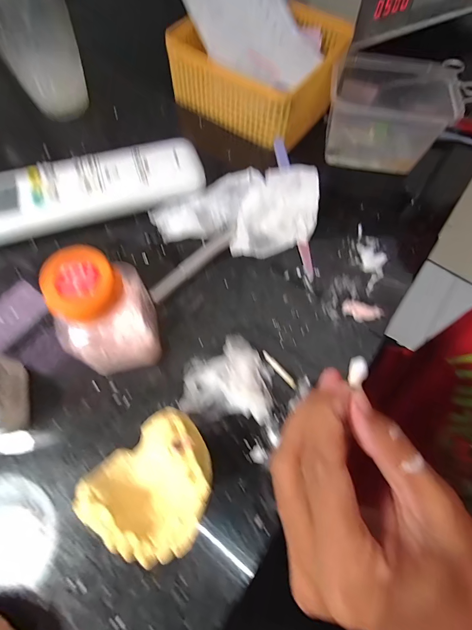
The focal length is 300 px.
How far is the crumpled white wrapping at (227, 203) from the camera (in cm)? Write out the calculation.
Edge pixels: (149, 217), (319, 201)
Real span ≈ 12.8 cm
Apparent span = √((319 − 149)² + (217 − 201)²) = 171 px
Distance = focal length × real span / apparent span = 300 × 12.8 / 171 = 22.5 cm
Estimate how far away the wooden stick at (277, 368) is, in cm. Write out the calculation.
Edge pixels: (262, 352), (296, 387)
Real span ≈ 3.0 cm
Apparent span = √((296 − 262)² + (387 − 352)²) = 49 px
Distance = focal length × real span / apparent span = 300 × 3.0 / 49 = 18.4 cm
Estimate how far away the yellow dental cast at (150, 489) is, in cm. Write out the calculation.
Edge pixels: (82, 524), (193, 422)
Real span ≈ 7.1 cm
Apparent span = √((193 − 82)² + (524 − 422)²) = 151 px
Distance = focal length × real span / apparent span = 300 × 7.1 / 151 = 14.1 cm
